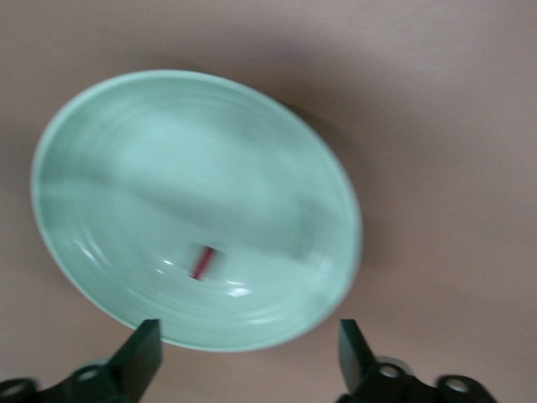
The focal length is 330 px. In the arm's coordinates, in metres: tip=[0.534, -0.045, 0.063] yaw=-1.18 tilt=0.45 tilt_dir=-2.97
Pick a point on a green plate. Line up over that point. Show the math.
Green plate: at (164, 167)
Where the gripper would land: (264, 250)
Gap right in the image ≈ -0.060 m
Gap up in the image ≈ 0.057 m
Image right, in the arm's axes = (cos(yaw), sin(yaw)) = (cos(-1.18), sin(-1.18)) = (0.381, -0.925)
Image up, in the arm's axes = (-sin(yaw), cos(yaw)) = (0.925, 0.381)
Move = gap right × image right + gap up × image up = -0.060 × (0.381, -0.925) + 0.057 × (0.925, 0.381) = (0.030, 0.077) m
New position = tip + move = (0.534, -0.045) + (0.030, 0.077) = (0.564, 0.032) m
Length of the move = √(0.030² + 0.077²) = 0.083 m
Lined up before the move (within 0.02 m)? 0.083 ≥ 0.02, so no
